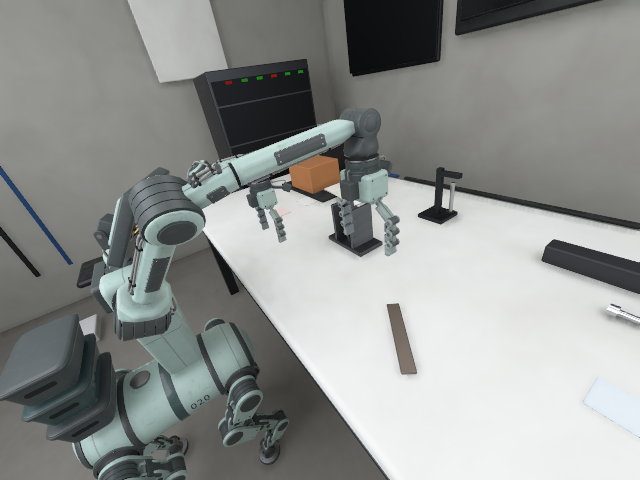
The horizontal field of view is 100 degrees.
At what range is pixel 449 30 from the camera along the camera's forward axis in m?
1.920

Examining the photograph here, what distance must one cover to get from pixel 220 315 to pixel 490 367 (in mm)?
1808

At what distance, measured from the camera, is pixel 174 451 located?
3.945ft

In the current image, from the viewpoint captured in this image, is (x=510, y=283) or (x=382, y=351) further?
(x=510, y=283)

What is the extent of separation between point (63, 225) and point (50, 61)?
3.900 ft

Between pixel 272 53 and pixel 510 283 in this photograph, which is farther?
pixel 272 53

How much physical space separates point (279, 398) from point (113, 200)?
2.172m

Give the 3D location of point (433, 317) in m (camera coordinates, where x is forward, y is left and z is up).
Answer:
(0.739, -0.309, -0.211)

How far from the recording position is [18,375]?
0.633 metres

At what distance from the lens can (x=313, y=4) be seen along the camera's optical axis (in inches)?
106.93

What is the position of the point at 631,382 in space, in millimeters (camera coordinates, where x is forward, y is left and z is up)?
(530, -609, -279)

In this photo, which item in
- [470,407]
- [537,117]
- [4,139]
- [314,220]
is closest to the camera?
[470,407]

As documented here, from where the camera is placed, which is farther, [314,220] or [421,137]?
[421,137]

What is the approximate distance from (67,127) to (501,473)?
2974 mm

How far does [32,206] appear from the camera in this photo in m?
2.073

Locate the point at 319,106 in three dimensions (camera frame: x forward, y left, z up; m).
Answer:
(3.127, 0.006, 1.539)

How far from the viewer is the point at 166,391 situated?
861 mm

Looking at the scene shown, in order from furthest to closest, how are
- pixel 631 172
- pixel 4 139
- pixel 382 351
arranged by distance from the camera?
1. pixel 4 139
2. pixel 631 172
3. pixel 382 351

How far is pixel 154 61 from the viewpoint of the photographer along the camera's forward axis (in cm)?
215.6

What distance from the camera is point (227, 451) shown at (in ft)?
4.005

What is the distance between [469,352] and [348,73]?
117.77 inches

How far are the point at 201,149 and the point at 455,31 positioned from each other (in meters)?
2.245

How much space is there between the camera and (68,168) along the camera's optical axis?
211.5cm
